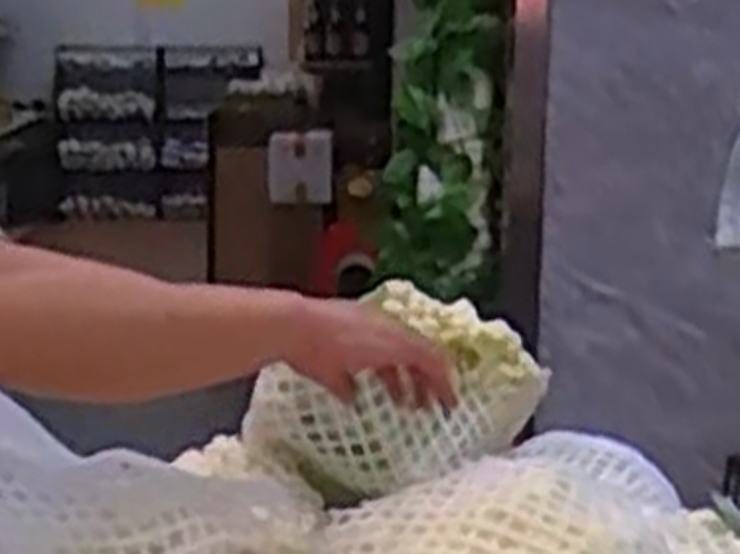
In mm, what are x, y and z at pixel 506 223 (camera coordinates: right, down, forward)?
(228, -90, 2516)

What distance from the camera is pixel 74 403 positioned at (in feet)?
3.135

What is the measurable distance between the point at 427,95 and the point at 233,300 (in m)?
1.537

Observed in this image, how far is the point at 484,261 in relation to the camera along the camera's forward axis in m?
2.548

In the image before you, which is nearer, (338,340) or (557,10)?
(338,340)

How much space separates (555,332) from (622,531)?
1569 millimetres

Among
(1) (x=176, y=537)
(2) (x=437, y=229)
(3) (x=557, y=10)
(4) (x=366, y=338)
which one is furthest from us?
(2) (x=437, y=229)

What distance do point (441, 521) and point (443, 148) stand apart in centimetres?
157.6

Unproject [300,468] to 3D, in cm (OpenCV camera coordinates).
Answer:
(-5.8, 16.0, 125.7)

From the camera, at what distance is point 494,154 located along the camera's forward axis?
2446mm

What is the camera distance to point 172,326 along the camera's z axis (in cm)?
94.2

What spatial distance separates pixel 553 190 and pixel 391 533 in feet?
4.849

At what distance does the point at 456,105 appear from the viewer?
2.442 m

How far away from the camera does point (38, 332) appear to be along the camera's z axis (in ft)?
3.013

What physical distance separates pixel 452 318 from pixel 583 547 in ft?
1.145

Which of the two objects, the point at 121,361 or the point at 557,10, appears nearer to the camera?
the point at 121,361

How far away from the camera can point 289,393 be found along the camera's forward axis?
1231 mm

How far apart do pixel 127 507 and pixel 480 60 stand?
5.338 ft

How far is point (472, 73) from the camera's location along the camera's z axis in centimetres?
243.1

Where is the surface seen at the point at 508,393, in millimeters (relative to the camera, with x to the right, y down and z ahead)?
(117, 98, 1279)

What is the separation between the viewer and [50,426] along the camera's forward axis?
38.71 inches

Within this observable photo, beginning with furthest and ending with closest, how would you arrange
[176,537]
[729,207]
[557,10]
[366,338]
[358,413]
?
[557,10] > [729,207] > [358,413] > [366,338] > [176,537]

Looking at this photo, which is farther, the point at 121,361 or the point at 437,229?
the point at 437,229
